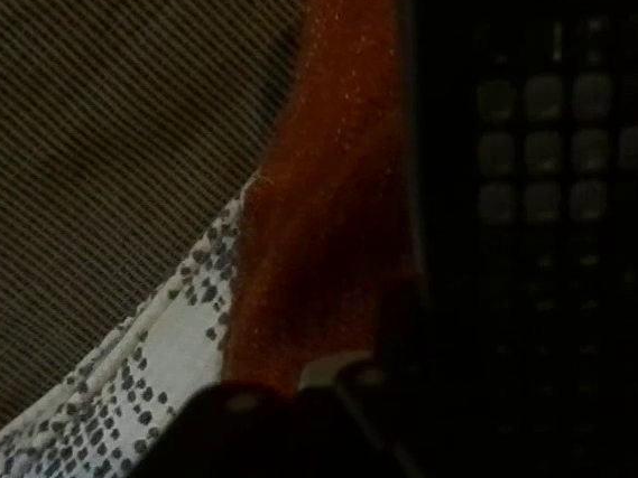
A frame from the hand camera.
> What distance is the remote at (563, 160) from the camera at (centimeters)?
About 12.2 centimeters.
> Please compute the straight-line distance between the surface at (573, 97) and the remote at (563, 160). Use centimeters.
About 1.0 centimeters.
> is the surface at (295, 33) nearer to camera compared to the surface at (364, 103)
No.
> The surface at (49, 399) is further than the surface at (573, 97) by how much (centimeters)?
About 32.0 centimeters.
